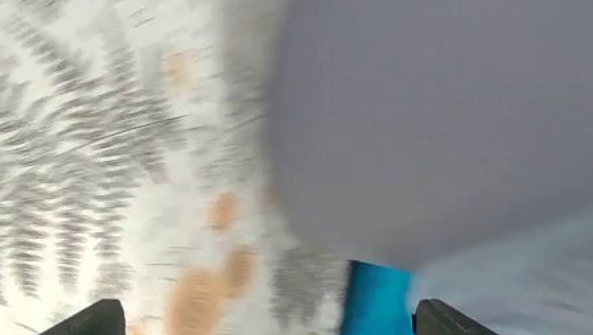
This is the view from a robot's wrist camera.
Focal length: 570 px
<question>Could you estimate how far the spot at column 547, row 305 is from the camera?
1) 697 millimeters
2) 432 millimeters
3) 166 millimeters
4) 268 millimeters</question>
<answer>4</answer>
<question>Of the spot at column 3, row 120 and the spot at column 222, row 110, which has the smaller depth?
1) the spot at column 222, row 110
2) the spot at column 3, row 120</question>
<answer>2</answer>
<question>Report the depth value at the spot at column 502, row 129.
1) 150 millimeters
2) 260 millimeters</question>
<answer>2</answer>
